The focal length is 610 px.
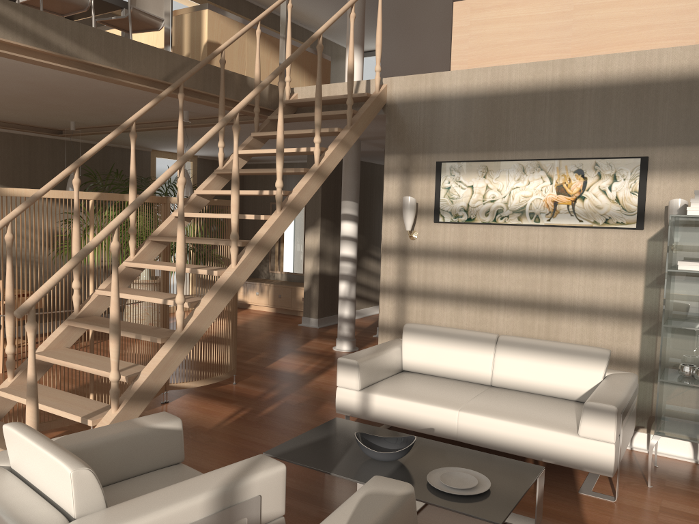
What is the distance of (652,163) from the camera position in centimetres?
404

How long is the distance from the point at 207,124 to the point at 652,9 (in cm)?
396

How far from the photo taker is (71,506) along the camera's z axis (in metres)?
1.89

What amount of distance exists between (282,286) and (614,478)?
6251mm

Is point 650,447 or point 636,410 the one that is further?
point 636,410

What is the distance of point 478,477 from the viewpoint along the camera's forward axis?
9.49 ft

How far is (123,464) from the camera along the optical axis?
257 centimetres

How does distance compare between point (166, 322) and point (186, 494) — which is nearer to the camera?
point (186, 494)

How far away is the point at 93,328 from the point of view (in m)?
3.57

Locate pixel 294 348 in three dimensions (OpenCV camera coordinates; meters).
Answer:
(-0.63, 1.00, 6.95)

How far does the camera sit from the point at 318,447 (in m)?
3.22

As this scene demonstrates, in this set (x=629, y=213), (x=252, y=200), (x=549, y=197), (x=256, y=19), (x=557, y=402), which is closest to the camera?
(x=557, y=402)

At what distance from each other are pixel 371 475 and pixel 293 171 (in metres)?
2.25

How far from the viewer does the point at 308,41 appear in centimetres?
412

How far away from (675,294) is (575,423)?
3.50 ft

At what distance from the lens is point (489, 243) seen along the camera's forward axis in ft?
15.3

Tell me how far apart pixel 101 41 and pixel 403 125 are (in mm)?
2336

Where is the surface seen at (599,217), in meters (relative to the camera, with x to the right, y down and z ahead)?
(1.74, -0.31, 4.22)

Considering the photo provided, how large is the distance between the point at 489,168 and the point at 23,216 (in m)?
5.51

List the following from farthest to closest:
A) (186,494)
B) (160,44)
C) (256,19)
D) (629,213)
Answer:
(160,44) → (256,19) → (629,213) → (186,494)

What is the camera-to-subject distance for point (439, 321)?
4907mm

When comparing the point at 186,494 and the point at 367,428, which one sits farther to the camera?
the point at 367,428

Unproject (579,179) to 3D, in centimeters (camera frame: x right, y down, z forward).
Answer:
(162, -58, 428)
